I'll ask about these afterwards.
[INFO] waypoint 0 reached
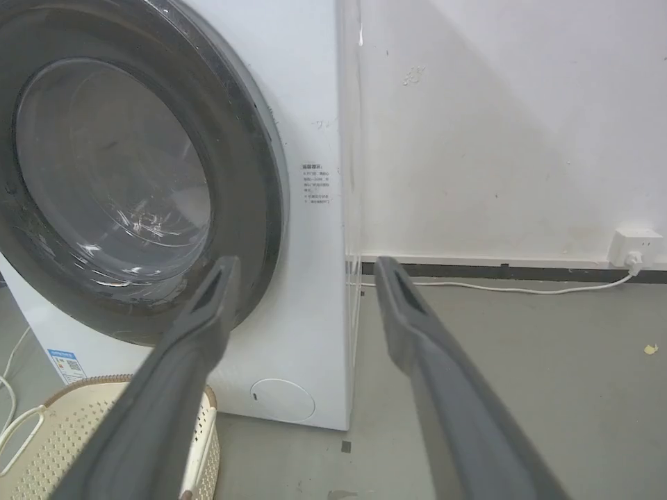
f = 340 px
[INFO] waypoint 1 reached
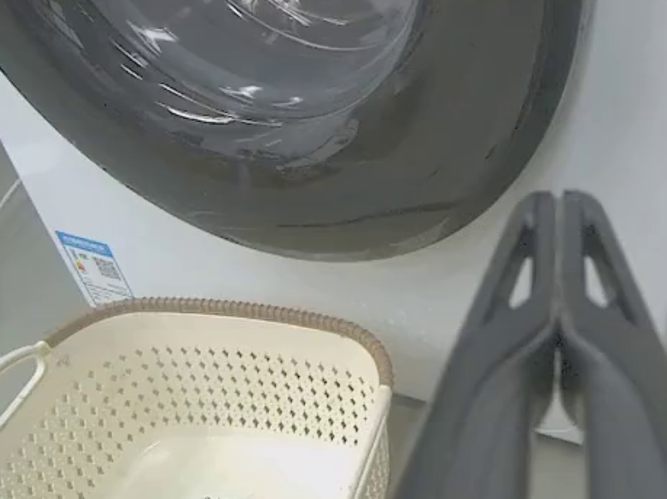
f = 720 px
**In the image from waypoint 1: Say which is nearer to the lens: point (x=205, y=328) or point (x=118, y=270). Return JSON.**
{"value": "point (x=205, y=328)"}

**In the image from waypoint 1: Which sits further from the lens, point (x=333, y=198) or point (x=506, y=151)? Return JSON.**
{"value": "point (x=333, y=198)"}

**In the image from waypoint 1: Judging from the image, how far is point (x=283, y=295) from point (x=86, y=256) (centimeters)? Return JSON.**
{"value_cm": 23.4}

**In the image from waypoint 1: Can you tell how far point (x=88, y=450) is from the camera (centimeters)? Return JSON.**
{"value_cm": 70.7}

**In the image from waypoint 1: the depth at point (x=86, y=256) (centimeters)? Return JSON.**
{"value_cm": 80.0}

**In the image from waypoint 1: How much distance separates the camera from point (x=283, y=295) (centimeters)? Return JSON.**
{"value_cm": 67.4}

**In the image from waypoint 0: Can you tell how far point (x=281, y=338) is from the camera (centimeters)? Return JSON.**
{"value_cm": 50.5}

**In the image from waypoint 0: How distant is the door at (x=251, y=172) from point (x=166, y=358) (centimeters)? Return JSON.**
{"value_cm": 29.2}

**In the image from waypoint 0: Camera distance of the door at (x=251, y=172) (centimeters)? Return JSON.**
{"value_cm": 33.9}

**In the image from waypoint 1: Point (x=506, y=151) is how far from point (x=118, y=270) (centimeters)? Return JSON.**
{"value_cm": 50.5}

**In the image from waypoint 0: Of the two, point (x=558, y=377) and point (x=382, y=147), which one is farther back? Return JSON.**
{"value": "point (x=382, y=147)"}

